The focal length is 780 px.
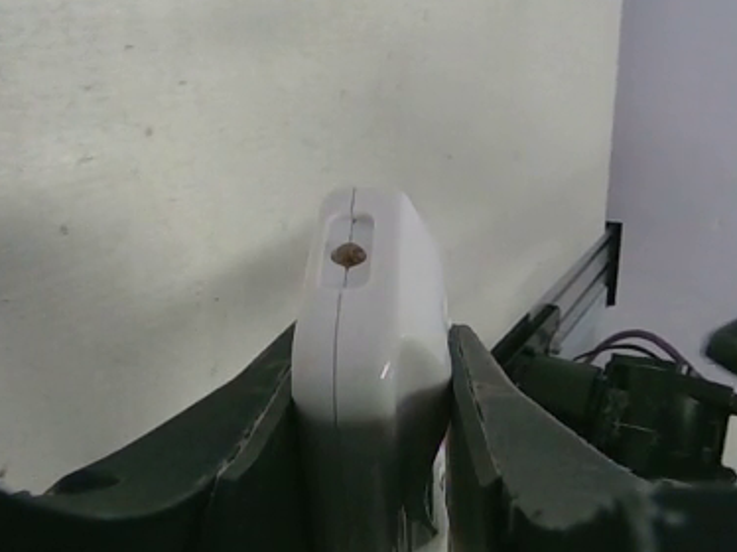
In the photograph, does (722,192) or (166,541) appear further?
(722,192)

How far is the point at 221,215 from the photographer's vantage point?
0.873ft

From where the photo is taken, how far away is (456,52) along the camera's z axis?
0.403m

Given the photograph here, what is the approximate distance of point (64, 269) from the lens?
8.41 inches

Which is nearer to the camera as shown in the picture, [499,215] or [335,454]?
[335,454]

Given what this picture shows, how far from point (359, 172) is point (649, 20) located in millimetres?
500

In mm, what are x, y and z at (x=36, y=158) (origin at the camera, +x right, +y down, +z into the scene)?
(-84, -30, 200)

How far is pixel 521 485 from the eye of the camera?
0.072 meters

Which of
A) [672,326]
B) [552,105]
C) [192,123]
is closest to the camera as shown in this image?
[192,123]

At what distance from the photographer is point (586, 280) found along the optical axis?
0.737 m

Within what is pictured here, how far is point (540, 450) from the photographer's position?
84 mm

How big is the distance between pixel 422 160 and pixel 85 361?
213 millimetres

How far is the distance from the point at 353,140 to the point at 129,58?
0.126 meters

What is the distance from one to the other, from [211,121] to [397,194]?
143mm

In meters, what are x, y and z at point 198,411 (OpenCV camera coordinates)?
(-0.021, 0.017, 0.099)

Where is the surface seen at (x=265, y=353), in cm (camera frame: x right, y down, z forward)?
(-1.6, 1.2, 12.4)

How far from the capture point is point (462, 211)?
1.456 ft

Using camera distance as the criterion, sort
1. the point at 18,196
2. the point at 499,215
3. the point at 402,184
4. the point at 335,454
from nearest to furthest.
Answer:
the point at 335,454
the point at 18,196
the point at 402,184
the point at 499,215

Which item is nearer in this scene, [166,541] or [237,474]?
[166,541]

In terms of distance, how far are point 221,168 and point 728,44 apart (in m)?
0.595

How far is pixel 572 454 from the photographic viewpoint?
83mm

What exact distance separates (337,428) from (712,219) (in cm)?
72.9

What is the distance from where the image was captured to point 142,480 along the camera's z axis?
0.249 feet
